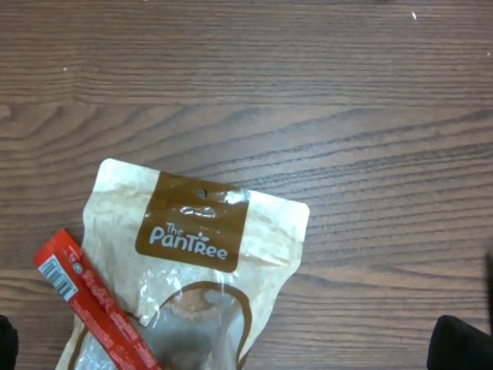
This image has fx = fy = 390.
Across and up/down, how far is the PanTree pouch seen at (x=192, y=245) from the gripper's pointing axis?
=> 1.6 centimeters left, 6.9 centimeters down
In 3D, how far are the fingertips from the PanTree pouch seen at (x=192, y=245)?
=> 16.6 centimeters
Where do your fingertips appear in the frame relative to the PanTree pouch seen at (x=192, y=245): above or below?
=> below
